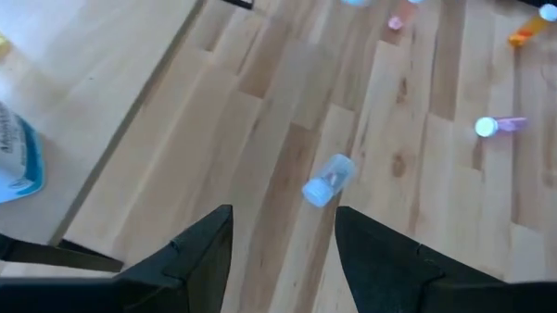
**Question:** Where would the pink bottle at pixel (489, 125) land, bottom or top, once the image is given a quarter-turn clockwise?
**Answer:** Bottom

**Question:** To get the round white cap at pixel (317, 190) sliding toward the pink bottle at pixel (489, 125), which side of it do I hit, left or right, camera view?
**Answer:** Left

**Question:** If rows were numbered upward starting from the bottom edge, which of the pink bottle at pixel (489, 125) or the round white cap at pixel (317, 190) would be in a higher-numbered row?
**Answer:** The pink bottle

